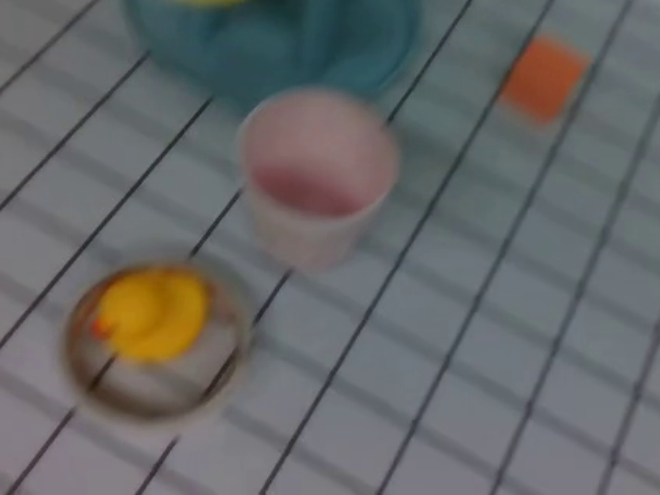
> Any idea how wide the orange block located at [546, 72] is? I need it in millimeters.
Looks like 36mm.
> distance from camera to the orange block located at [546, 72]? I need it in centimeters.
57.1cm from the camera.
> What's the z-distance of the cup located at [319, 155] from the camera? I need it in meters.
0.507m, roughly.
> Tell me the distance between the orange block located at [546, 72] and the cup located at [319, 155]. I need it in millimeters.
roughly 154mm
